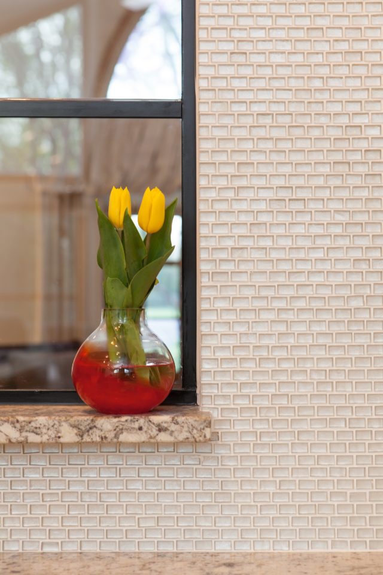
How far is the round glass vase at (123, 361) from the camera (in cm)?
178.7
